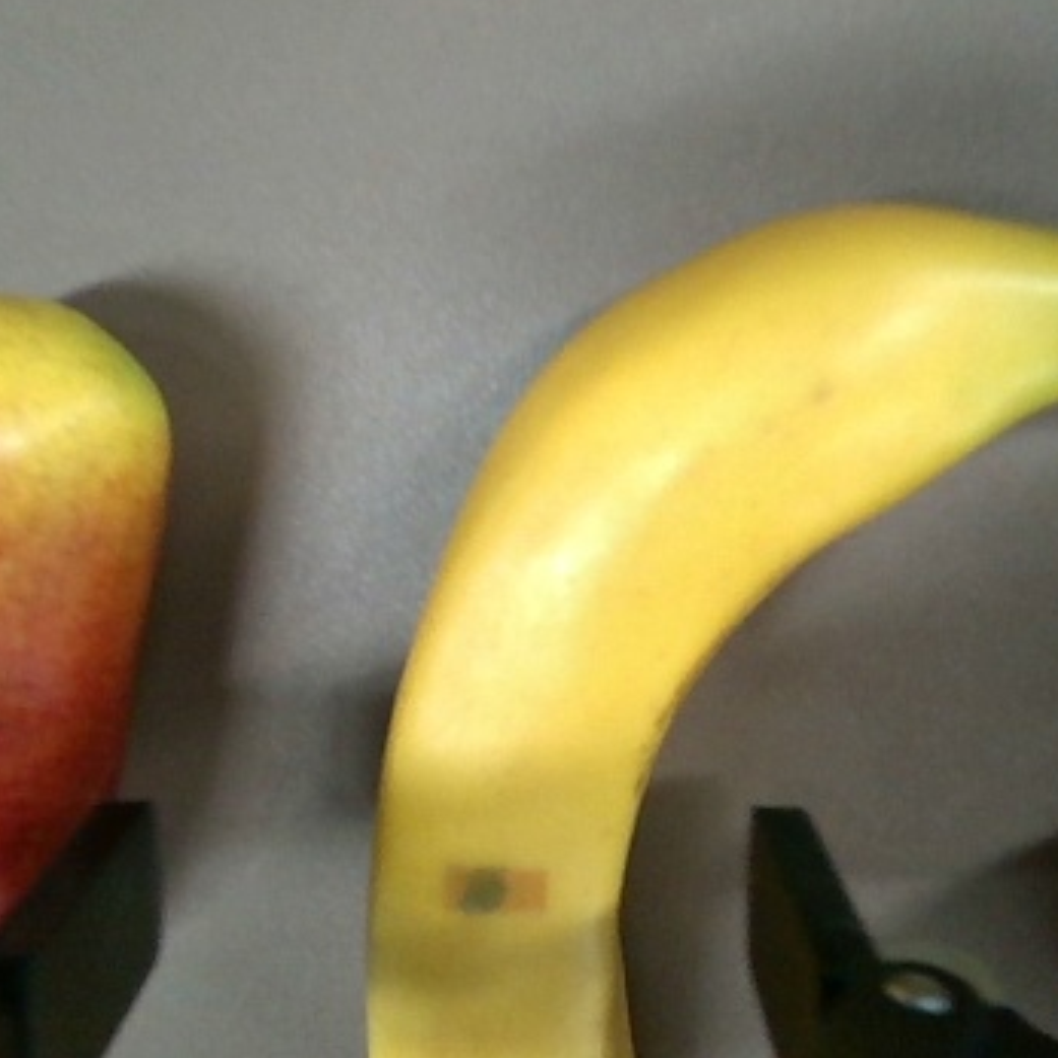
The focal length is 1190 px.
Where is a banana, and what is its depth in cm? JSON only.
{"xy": [836, 352], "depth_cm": 12.8}
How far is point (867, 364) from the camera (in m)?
0.127
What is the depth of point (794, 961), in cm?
12.8
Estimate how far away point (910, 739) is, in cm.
16.0
